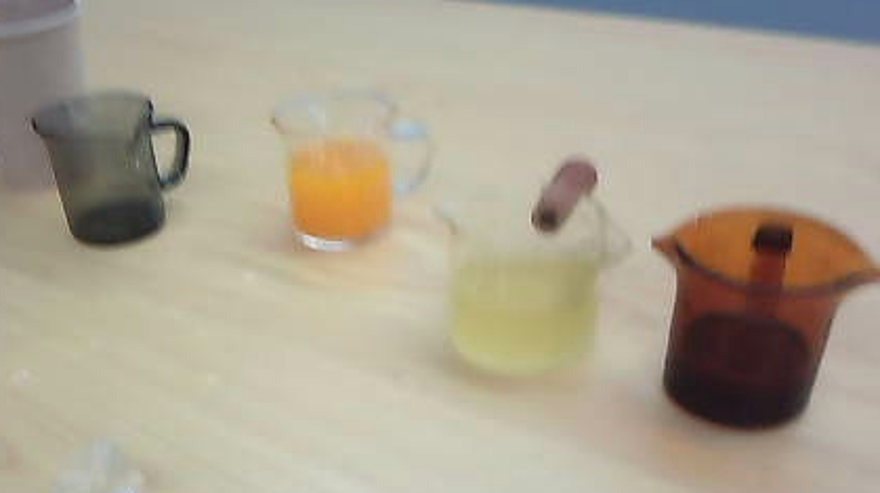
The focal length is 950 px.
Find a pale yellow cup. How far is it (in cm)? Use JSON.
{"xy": [519, 288], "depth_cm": 36.1}
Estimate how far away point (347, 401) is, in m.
0.369
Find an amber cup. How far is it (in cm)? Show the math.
Position in the image: (750, 317)
Edge pixels: (678, 408), (797, 212)
Size in pixels = √((797 - 678)² + (408 - 212)²) = 229 px
True size ≈ 8.0 cm
Distance = focal length × true size / size in pixels = 950 × 8.0 / 229 = 33.2 cm
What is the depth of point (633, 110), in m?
0.572
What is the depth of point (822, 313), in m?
0.311
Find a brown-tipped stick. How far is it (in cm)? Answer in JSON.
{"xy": [561, 196], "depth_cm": 39.7}
